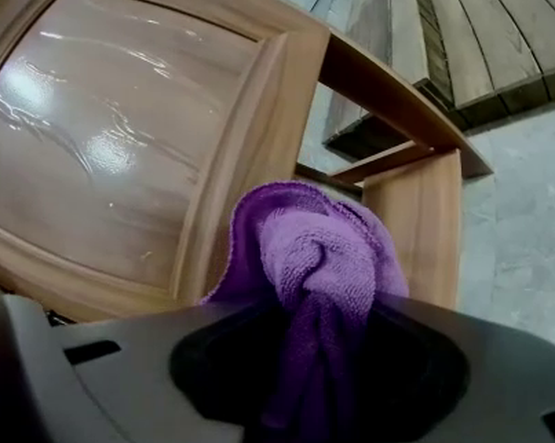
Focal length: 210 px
depth reading for the cloth at pixel (310, 256) - 8.1 cm
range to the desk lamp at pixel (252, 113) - not in this picture
